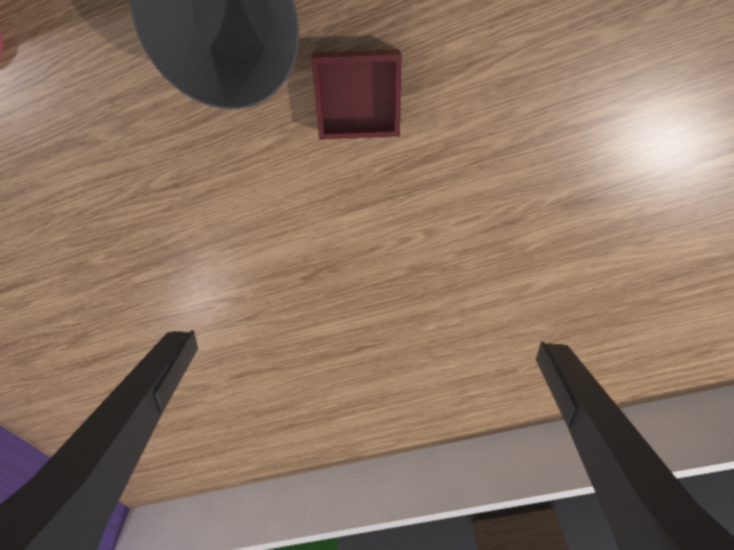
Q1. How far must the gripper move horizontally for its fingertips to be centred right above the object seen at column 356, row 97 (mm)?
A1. 14

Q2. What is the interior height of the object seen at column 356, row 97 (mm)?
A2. 17

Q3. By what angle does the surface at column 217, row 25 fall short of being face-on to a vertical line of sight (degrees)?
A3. 0

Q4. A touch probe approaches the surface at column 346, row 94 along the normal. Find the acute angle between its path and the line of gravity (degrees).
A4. 0

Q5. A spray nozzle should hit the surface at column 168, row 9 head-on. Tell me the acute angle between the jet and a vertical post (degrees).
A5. 61

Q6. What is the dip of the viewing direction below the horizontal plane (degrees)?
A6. 52

